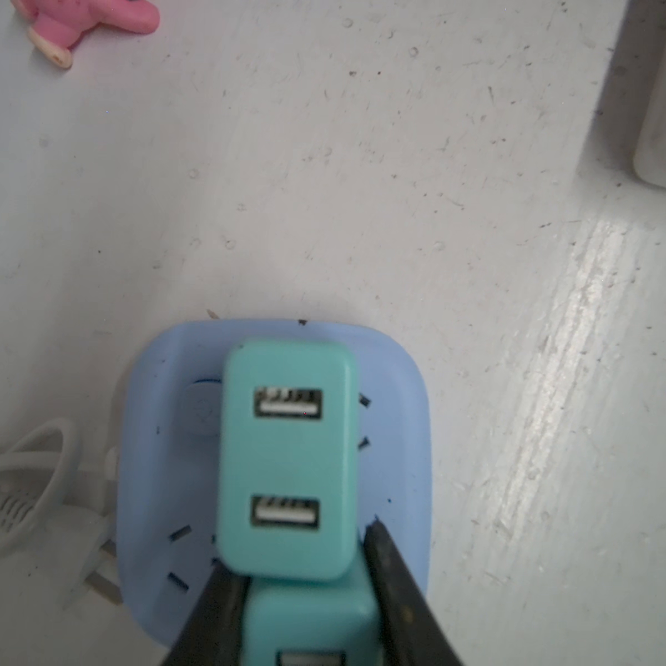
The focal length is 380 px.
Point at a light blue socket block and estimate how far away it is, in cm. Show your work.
Position in the image: (297, 616)
Edge pixels: (244, 611), (378, 611)
Span in pixels = 378 - 244 = 134 px
Actual span ≈ 2.4 cm
Depth = focal length * actual span / span in pixels = 380 * 2.4 / 134 = 6.8 cm
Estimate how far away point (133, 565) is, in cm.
11.2
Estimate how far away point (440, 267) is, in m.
0.141
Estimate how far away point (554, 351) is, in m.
0.135
